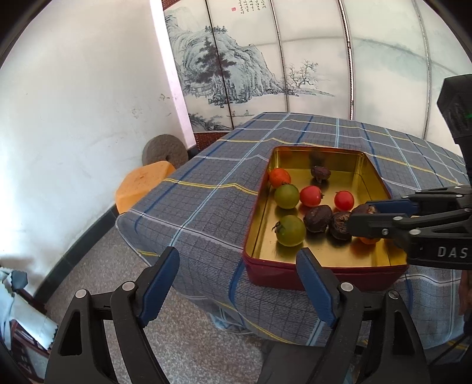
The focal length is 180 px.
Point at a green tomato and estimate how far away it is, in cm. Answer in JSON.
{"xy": [291, 231], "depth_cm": 19.1}
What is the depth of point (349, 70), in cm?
62.9
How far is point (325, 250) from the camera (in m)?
0.19
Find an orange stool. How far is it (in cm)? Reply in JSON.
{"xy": [143, 179], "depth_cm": 78.7}
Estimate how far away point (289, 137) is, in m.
0.46
